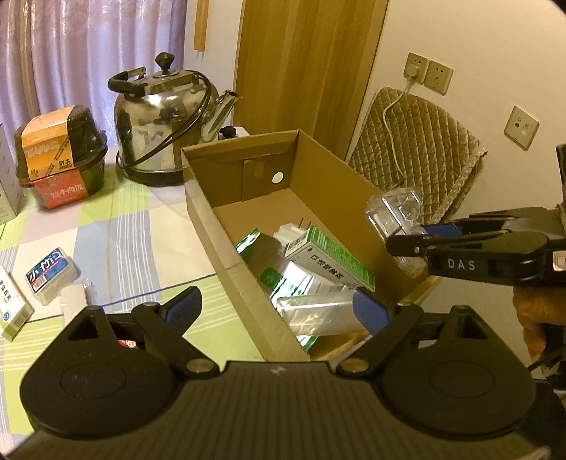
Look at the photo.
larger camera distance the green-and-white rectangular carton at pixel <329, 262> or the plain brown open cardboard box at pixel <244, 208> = the plain brown open cardboard box
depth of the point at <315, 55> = 669 mm
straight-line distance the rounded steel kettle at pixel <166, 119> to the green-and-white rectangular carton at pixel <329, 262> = 360 mm
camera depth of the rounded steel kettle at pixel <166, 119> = 408 mm
